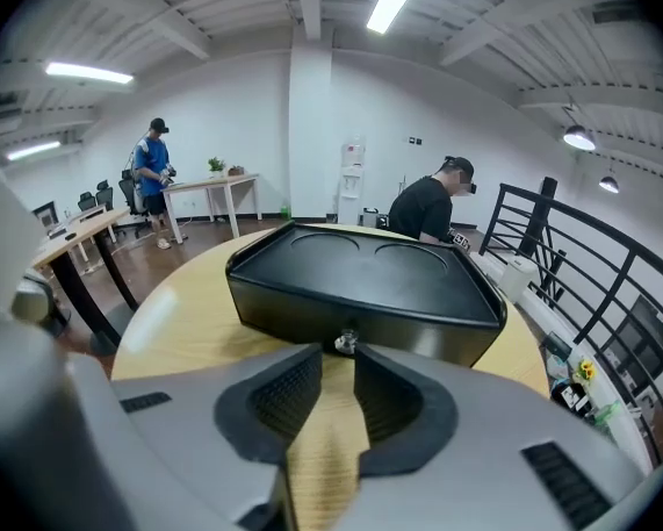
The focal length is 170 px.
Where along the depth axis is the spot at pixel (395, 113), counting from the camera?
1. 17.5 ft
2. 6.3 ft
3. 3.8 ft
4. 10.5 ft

2. 6.3 ft

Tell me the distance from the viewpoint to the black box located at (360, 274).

0.4 ft

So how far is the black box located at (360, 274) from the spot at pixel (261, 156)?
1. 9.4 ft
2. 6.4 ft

1. 9.4 ft

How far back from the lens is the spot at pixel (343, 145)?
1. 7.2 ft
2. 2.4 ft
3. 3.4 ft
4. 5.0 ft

1. 7.2 ft

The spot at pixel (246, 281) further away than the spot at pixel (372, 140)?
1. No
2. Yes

1. No

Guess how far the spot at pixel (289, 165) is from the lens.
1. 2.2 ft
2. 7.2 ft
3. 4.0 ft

2. 7.2 ft

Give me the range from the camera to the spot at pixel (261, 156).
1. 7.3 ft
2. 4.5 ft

1. 7.3 ft

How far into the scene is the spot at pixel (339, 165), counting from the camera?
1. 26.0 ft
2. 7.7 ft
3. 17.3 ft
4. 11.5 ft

2. 7.7 ft

